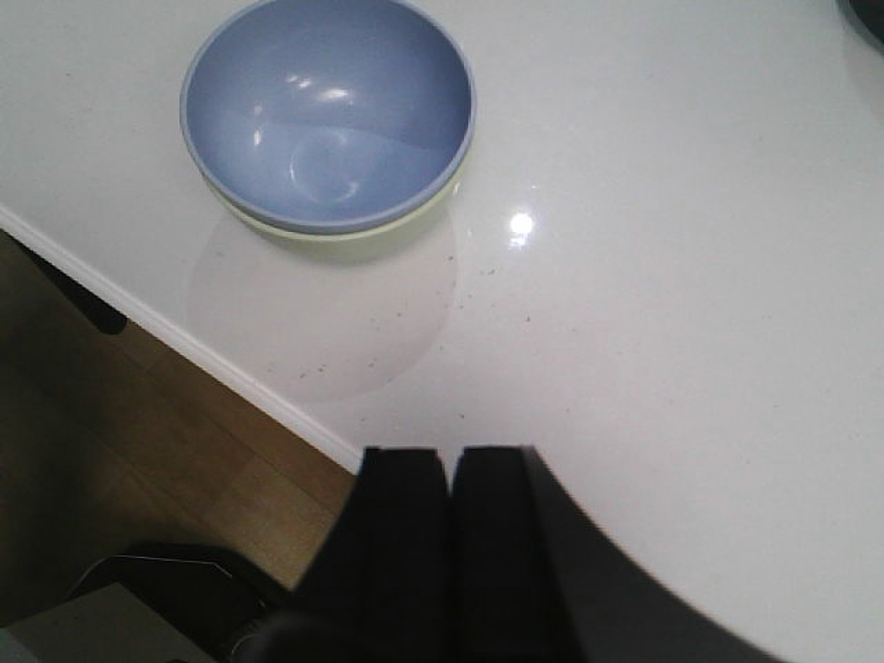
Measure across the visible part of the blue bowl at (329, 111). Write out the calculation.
True size ≈ 13.3 cm
Opposite edges: (181, 118), (474, 118)
Size in the image = 474 - 181 = 293 px
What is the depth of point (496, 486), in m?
0.101
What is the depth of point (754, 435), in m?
0.320
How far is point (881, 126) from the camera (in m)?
0.398
